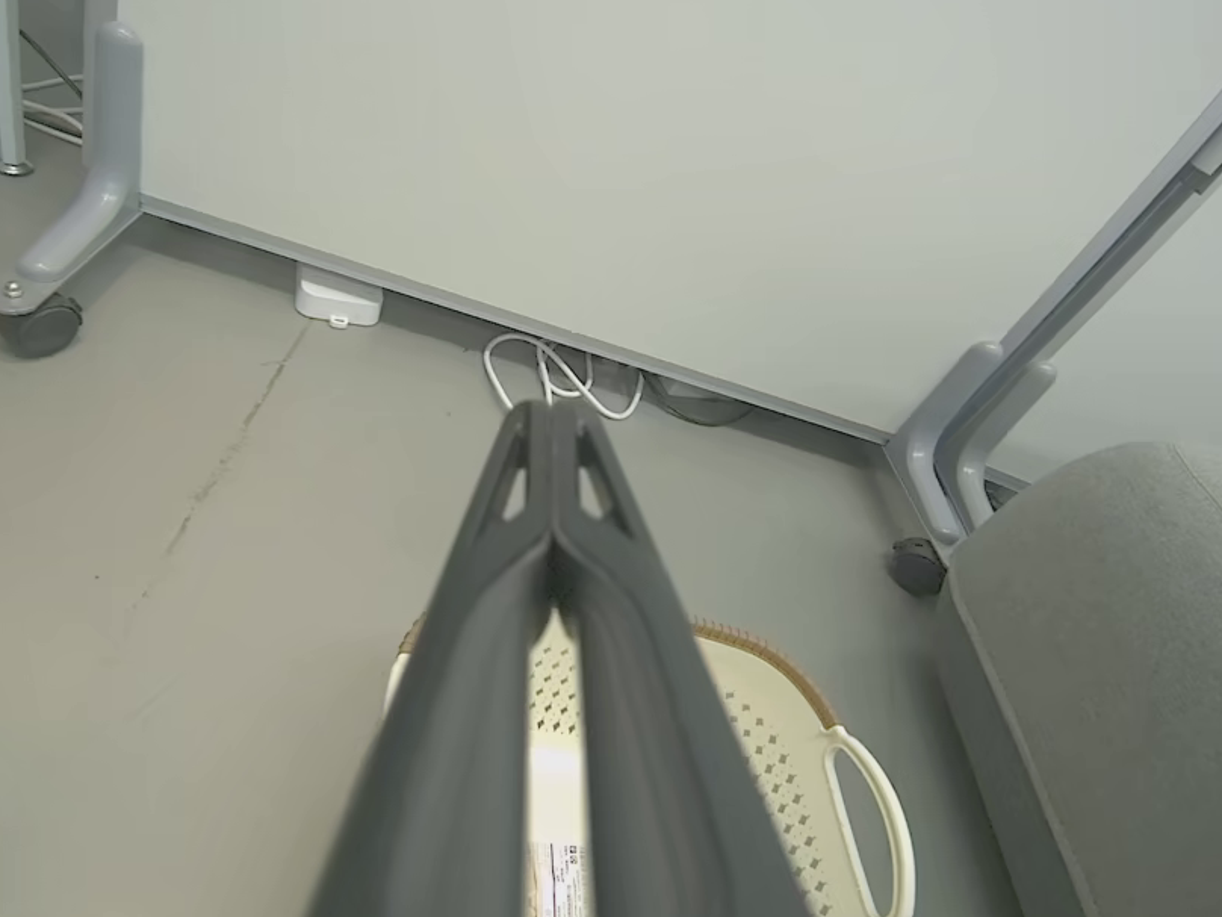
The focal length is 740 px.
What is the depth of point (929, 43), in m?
0.653
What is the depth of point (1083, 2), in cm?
62.7
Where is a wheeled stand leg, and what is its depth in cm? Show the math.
Pixel: (37, 315)
Edges: (23, 354), (141, 64)
Size in pixels = sqrt((141 - 23)^2 + (354 - 64)^2) = 313 px
Real size: about 29.0 cm
Depth = focal length * real size / size in pixels = 740 * 29.0 / 313 = 68.6 cm
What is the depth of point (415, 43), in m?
0.666
